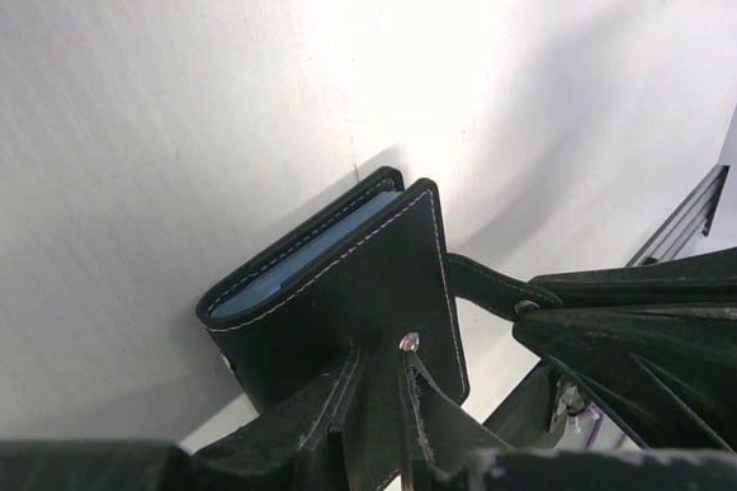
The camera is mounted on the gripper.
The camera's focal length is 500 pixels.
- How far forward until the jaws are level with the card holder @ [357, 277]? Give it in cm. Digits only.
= 0.9
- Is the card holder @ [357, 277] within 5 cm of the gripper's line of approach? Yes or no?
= Yes
